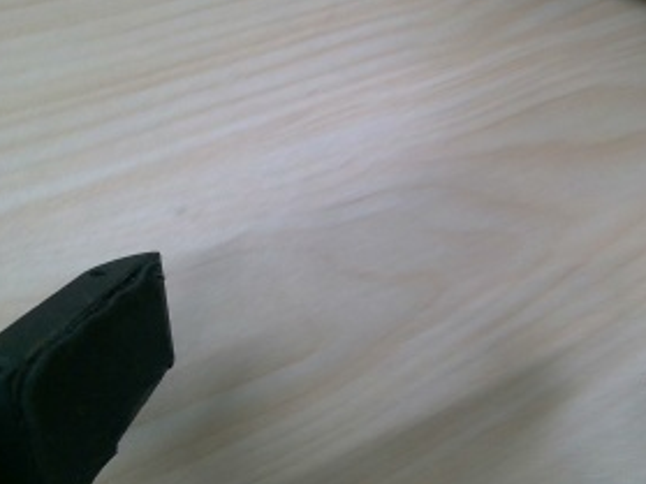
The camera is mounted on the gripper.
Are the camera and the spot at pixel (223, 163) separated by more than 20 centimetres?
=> no
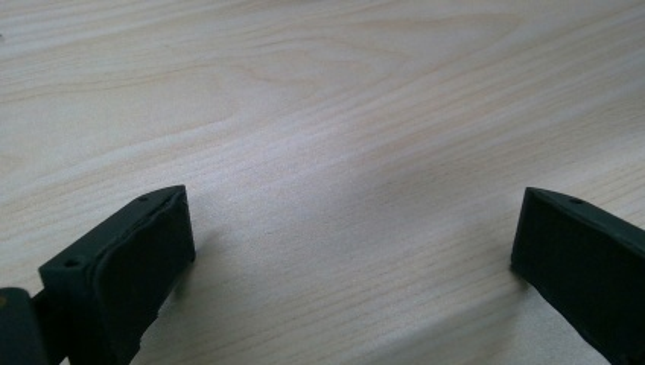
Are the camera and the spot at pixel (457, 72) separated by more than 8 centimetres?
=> yes
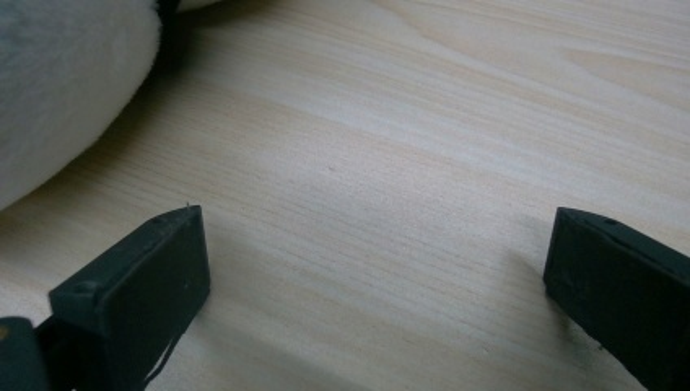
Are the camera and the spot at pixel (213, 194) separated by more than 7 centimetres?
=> yes
